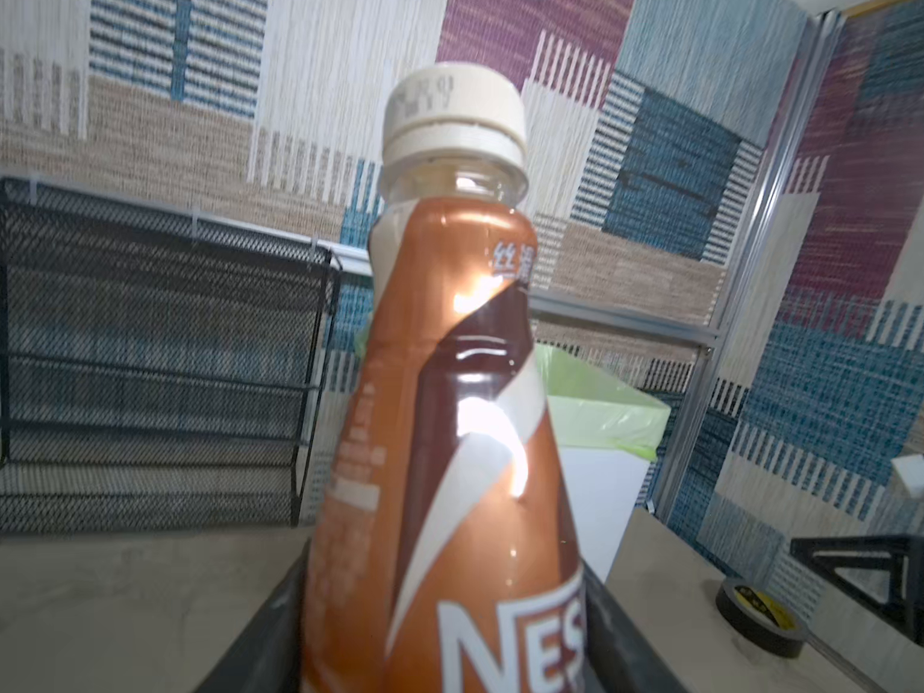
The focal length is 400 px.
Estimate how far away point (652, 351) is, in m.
0.81
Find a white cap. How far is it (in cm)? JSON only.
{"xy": [454, 108], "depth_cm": 8.0}
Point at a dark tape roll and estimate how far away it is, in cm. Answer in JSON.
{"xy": [751, 610], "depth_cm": 60.2}
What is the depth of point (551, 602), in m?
0.06
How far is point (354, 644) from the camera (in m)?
0.06
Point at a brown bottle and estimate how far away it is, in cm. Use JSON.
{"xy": [446, 593], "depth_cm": 6.0}
